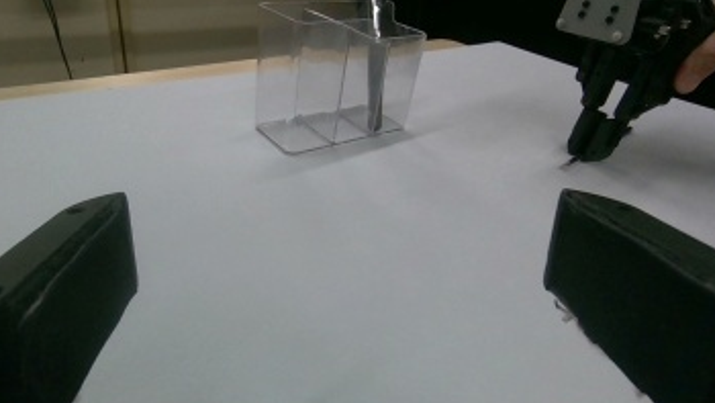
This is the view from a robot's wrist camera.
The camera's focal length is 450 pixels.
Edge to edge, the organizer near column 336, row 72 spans 13 cm.
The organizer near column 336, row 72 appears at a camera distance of 32 cm.
